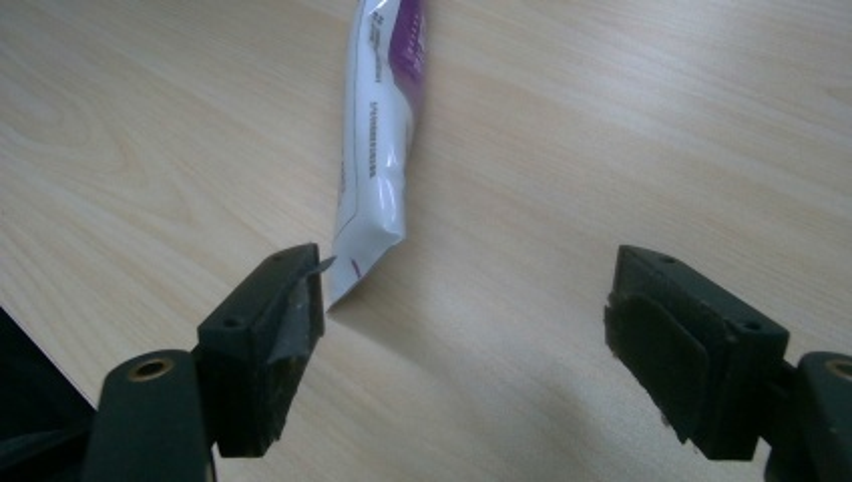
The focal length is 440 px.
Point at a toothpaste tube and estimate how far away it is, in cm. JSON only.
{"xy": [388, 27], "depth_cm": 17.5}
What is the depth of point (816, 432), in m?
0.054
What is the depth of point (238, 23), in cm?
23.3
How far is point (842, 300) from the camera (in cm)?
13.6
